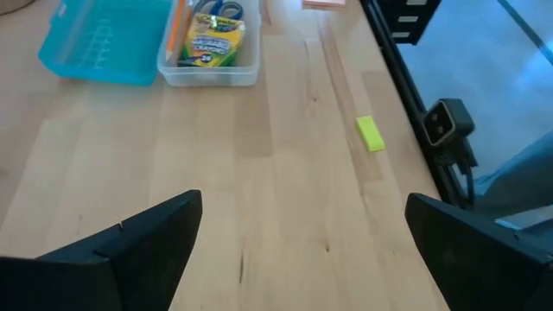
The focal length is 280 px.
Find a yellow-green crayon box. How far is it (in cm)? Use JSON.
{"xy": [216, 31], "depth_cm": 38.8}
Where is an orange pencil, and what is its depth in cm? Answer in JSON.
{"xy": [177, 21], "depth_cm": 39.8}
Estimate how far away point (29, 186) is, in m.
0.300
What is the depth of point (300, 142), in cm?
34.9
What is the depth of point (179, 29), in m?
0.393
